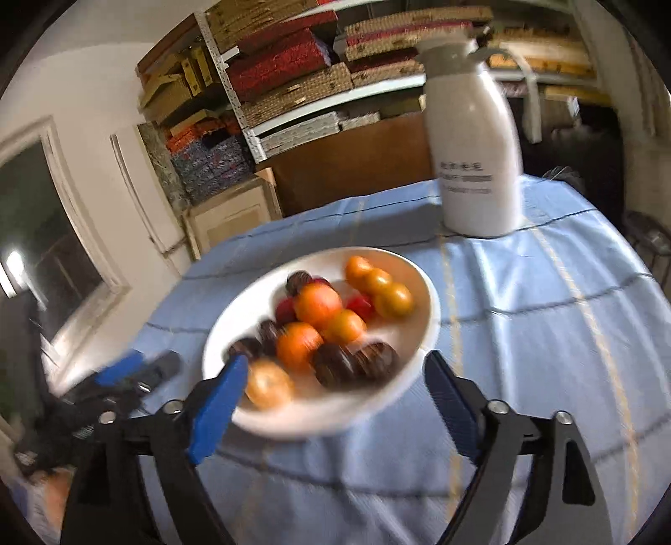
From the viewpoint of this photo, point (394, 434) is 17 cm away.
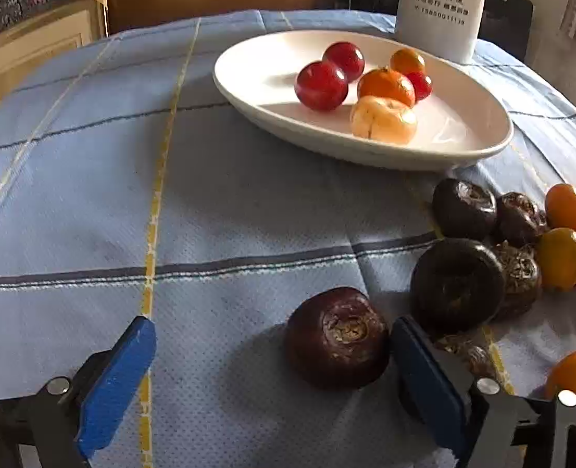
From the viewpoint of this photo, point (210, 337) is 13 cm away.
